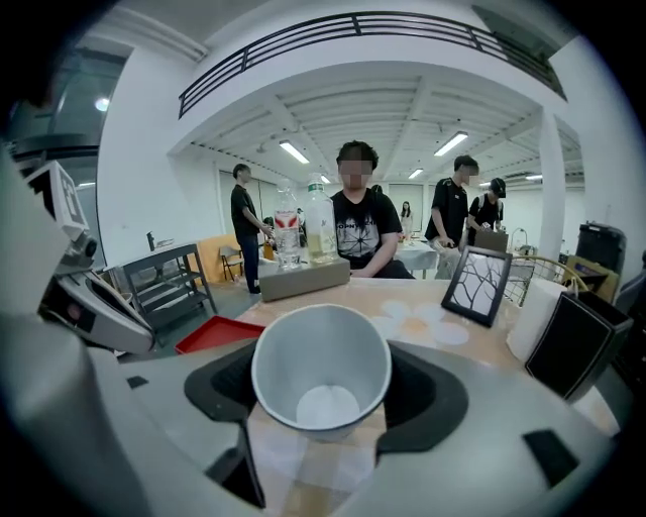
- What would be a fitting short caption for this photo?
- Robot gripper at a table in a busy room
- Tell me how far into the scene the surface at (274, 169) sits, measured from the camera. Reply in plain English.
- The z-distance from the camera to the surface at (274, 169) is 4.13 m.
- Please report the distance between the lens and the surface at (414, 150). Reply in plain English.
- From where the picture was taken, the surface at (414, 150) is about 3.04 m away.
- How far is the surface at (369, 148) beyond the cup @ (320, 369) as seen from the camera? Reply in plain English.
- The front-to-back separation from the cup @ (320, 369) back to the surface at (369, 148) is 0.54 m.
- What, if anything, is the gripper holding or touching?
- The gripper is holding a white cup between its black jaws.
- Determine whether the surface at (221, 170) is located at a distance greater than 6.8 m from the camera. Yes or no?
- No.
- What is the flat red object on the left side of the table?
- A red tray
